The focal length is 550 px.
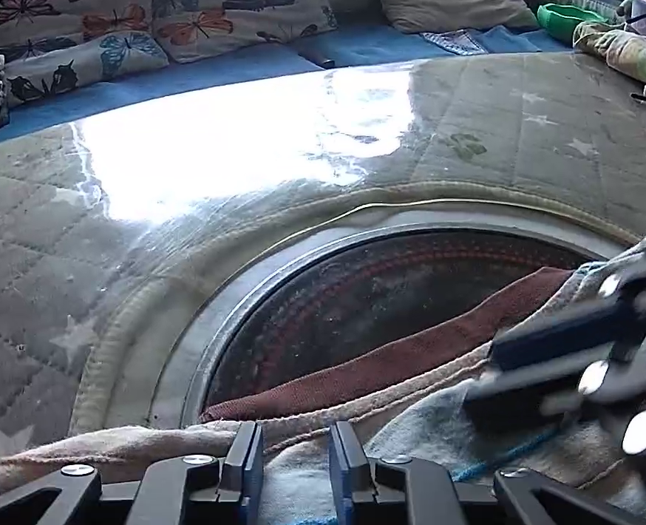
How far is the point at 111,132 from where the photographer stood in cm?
35.6

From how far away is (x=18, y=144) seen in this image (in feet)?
1.16

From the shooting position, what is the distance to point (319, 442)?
16.2cm

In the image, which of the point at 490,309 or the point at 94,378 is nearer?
the point at 94,378

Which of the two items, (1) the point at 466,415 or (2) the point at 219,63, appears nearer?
(1) the point at 466,415

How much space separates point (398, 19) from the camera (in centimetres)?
177.8

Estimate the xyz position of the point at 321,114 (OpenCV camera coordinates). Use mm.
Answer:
(-1, -103, 374)

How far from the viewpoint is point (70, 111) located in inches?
47.50

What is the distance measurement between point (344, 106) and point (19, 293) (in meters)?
0.26

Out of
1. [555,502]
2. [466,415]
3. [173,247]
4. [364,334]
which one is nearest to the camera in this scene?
[555,502]

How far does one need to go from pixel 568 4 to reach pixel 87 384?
7.331 feet

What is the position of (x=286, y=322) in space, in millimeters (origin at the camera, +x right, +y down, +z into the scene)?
(-15, 24, 220)

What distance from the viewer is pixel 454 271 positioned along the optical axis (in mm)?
248

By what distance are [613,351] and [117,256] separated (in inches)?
8.34

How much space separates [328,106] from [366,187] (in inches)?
4.53

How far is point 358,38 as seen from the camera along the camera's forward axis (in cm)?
167.1

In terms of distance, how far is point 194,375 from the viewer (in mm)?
196

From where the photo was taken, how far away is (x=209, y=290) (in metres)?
0.23

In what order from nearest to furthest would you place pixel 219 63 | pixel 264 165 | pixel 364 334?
pixel 364 334, pixel 264 165, pixel 219 63

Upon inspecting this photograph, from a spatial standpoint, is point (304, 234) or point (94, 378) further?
point (304, 234)

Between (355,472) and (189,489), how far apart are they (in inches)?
1.40

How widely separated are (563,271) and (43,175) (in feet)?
1.00

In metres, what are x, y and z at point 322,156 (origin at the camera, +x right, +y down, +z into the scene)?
(0.000, -0.063, 0.324)
